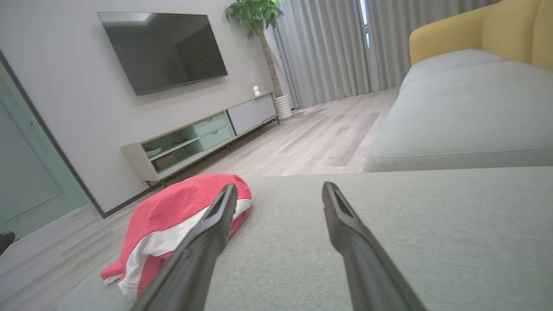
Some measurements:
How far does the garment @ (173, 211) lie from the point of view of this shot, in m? 0.3 metres
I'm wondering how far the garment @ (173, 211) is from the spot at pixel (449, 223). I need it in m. 0.4 metres
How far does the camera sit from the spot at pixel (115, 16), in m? 1.8 metres
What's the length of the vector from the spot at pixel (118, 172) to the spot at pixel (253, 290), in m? 2.2 metres
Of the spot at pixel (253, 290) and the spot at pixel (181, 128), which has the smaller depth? the spot at pixel (253, 290)
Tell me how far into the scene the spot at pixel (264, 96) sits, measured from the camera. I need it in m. 2.9 metres
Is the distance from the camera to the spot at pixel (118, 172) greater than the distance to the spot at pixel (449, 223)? yes
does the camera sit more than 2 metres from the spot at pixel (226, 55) yes
